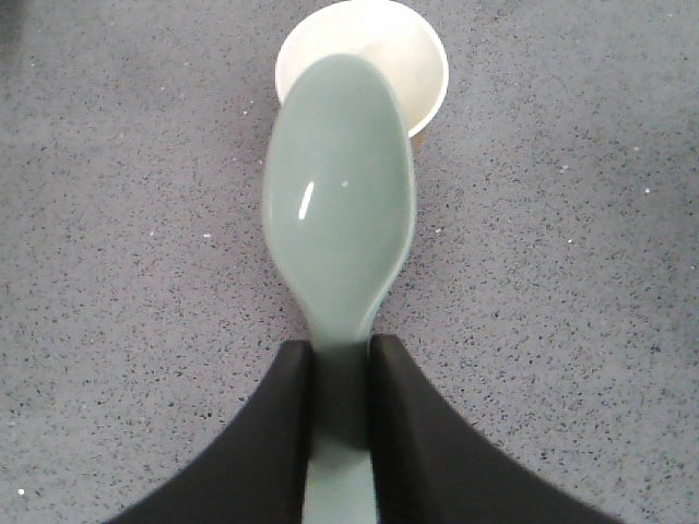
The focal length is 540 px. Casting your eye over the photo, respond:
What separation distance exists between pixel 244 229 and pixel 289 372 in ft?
0.97

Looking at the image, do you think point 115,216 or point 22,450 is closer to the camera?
point 22,450

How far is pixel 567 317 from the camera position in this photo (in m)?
0.35

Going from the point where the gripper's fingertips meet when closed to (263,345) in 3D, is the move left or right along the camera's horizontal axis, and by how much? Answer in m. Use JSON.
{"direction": "left", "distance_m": 0.048}

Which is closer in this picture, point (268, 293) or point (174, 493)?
point (174, 493)

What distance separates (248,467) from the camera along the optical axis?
0.232 feet

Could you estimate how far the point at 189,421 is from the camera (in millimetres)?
343

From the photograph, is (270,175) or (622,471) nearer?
(270,175)

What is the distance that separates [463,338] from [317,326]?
252 mm

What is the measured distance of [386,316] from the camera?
1.178ft

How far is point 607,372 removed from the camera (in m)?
0.34

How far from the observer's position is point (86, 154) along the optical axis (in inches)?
16.31

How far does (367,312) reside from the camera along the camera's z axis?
12.2 centimetres

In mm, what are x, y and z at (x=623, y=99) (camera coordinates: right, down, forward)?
(213, -103, 406)

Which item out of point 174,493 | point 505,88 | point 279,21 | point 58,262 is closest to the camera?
point 174,493

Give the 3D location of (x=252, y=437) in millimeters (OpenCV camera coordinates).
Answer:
(-12, 29, 79)

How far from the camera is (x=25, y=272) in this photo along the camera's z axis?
38.3 cm

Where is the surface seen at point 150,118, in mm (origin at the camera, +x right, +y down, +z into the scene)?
(-145, -93, 423)

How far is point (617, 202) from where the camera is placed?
0.38 meters

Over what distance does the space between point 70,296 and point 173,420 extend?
0.376 feet

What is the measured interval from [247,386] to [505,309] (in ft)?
0.58

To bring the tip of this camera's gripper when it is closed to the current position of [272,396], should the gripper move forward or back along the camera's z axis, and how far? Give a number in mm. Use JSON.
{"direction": "back", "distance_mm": 30}

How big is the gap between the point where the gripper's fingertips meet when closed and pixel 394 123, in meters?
0.06

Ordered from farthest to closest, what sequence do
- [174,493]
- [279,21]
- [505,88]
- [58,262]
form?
[279,21], [505,88], [58,262], [174,493]

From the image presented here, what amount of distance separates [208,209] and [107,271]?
0.08 meters

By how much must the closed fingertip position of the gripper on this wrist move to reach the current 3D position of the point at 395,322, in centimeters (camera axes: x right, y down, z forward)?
(3.9, 2.6, 23.7)

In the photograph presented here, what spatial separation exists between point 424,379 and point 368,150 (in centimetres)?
6.3
